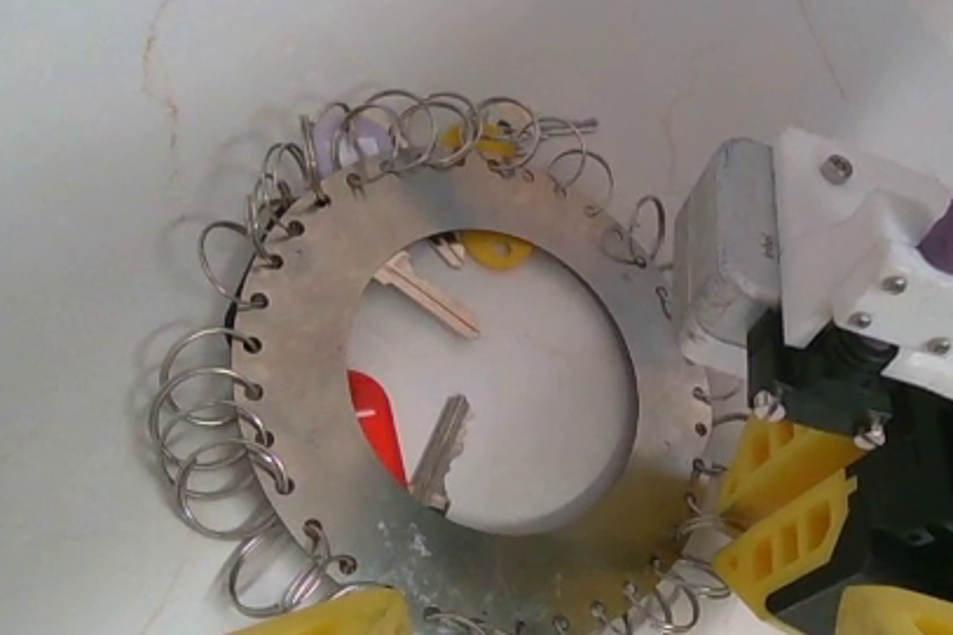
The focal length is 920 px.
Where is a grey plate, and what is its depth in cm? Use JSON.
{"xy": [502, 579], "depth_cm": 22.9}
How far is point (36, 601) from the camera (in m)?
0.182
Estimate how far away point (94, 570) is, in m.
0.189
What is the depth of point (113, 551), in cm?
19.2
